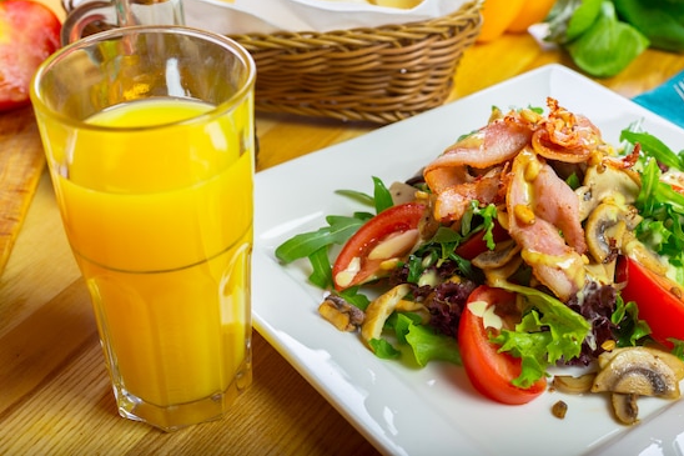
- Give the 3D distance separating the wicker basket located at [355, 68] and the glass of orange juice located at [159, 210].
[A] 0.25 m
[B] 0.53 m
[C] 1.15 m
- A
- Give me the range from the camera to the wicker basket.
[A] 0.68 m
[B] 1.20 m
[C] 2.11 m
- A
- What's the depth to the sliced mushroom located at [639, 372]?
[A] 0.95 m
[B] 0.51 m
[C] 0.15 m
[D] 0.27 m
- B
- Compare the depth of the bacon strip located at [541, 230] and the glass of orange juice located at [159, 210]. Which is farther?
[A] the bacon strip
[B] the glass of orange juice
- A
